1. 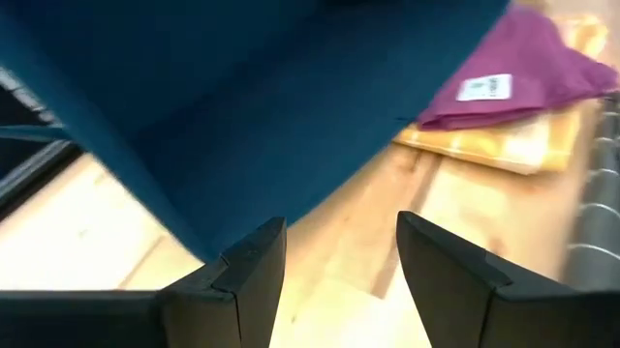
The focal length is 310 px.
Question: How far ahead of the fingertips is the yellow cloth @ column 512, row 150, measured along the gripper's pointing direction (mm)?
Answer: 112 millimetres

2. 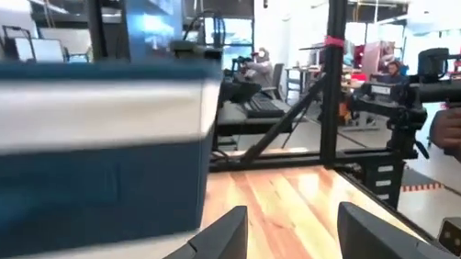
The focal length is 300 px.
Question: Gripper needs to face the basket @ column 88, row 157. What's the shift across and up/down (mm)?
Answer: left: 99 millimetres, up: 10 millimetres

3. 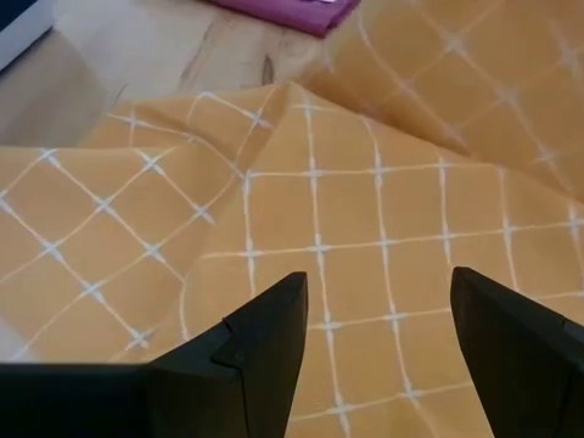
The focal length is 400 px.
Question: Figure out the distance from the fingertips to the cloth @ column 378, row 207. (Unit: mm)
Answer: 124 millimetres

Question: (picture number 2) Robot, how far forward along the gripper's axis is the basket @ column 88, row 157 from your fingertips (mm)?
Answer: 45 millimetres

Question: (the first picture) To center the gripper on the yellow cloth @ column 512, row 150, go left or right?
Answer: right

